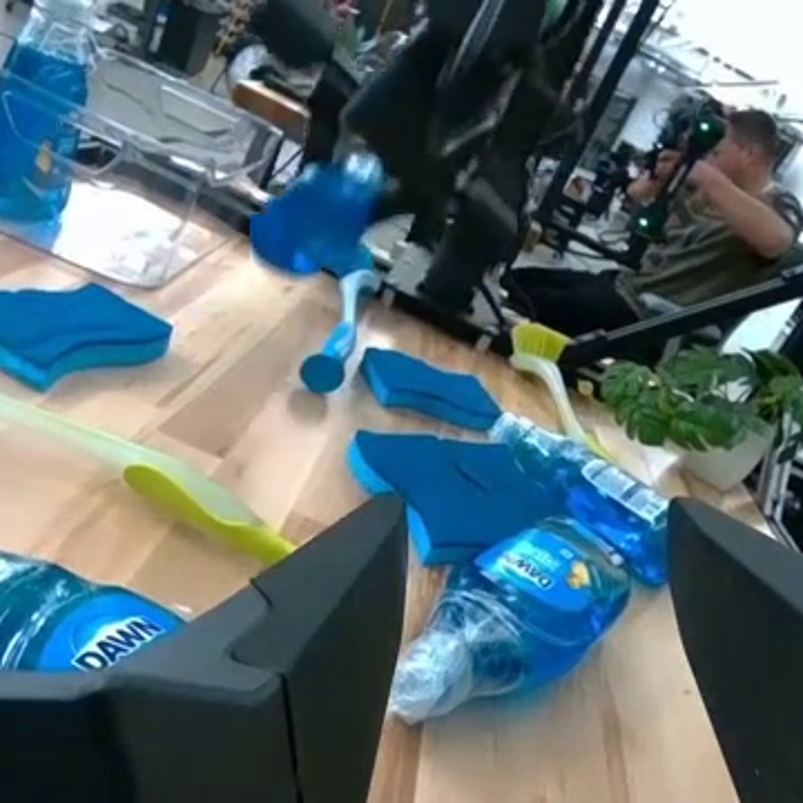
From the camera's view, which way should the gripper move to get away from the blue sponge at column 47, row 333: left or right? right
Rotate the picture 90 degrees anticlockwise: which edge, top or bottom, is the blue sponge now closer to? bottom
